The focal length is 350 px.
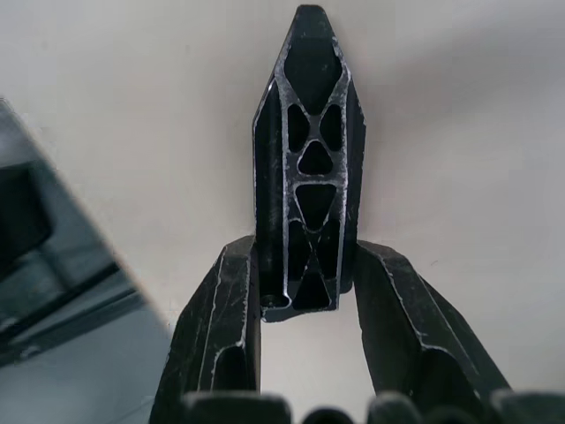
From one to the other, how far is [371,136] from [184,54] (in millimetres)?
51

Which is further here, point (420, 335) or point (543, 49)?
point (543, 49)

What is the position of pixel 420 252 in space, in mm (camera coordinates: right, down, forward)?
(37, 12, 97)

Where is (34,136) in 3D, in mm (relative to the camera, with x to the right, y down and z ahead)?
(-69, -20, 95)

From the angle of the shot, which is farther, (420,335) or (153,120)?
(153,120)

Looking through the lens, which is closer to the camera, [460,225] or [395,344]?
[395,344]

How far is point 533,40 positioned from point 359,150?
4.8 cm

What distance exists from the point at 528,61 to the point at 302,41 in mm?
55

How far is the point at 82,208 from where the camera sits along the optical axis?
0.101 m

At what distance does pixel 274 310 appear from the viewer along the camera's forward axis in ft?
0.282

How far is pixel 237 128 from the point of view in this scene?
9.0 centimetres

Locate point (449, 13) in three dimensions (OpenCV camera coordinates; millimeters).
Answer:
(38, -45, 81)

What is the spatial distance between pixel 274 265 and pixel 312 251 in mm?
10

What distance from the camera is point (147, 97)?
9.0 centimetres

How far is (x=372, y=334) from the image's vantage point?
0.269 ft

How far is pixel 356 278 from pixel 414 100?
1.85 inches

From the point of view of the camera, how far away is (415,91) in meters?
0.086

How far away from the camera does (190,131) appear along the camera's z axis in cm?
9.2

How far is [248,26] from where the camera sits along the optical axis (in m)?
0.084

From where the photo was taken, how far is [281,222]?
0.082 meters

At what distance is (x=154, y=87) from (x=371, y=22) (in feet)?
0.184
